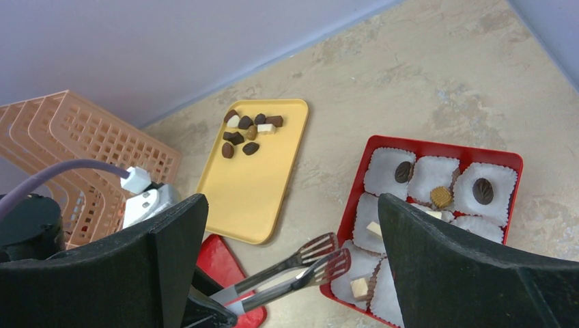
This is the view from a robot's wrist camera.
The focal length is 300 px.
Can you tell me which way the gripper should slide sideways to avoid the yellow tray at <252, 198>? right
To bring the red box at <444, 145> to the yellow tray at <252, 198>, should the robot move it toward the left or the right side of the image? left
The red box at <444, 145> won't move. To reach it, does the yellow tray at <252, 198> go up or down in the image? up
